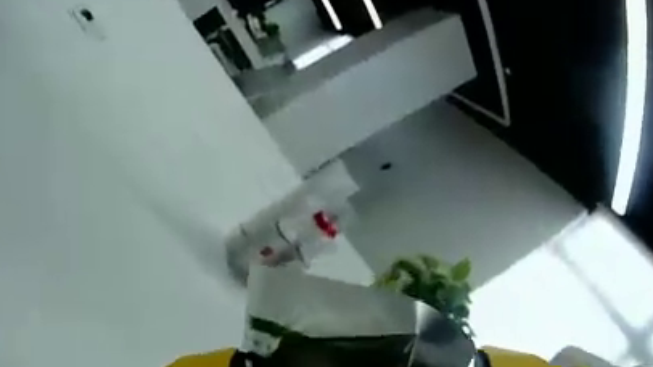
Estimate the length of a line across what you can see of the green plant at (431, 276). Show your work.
Physical size: about 30.6 cm
Opposite edges: (395, 259), (469, 295)
Size in pixels = sqrt((469 - 395)^2 + (295 - 259)^2) = 82 px
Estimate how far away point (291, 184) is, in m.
1.10
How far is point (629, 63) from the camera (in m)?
1.33
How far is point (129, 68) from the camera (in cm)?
37.3
